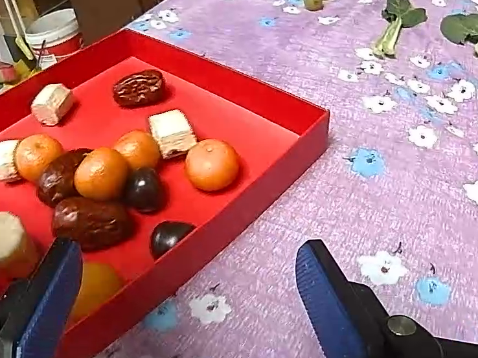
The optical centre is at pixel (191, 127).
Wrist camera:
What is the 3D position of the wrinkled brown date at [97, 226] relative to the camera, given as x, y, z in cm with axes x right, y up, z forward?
(-5.2, -5.0, 22.3)

